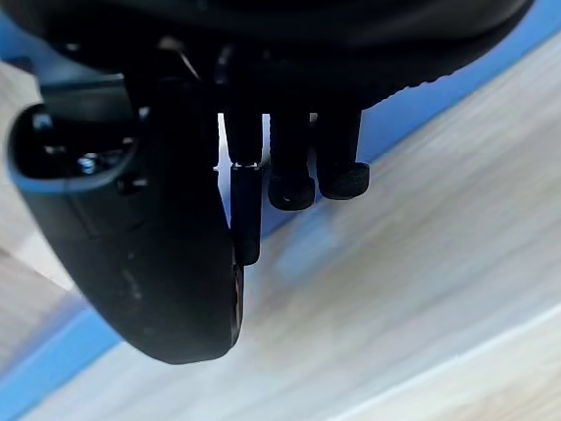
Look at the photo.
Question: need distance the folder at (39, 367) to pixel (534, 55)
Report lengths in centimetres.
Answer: 31.0 centimetres

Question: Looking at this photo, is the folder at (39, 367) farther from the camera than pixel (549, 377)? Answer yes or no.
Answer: yes

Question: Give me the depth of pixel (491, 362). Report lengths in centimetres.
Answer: 8.1 centimetres

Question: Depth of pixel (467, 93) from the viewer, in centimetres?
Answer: 11.5 centimetres

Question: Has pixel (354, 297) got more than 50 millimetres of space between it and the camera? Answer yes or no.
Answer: yes

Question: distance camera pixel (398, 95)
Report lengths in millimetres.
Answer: 118 millimetres

